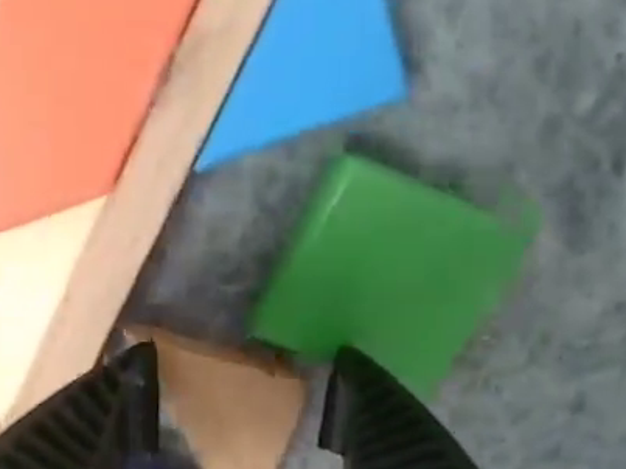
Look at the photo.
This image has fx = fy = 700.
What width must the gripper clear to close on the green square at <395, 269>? Around 3.6 centimetres across.
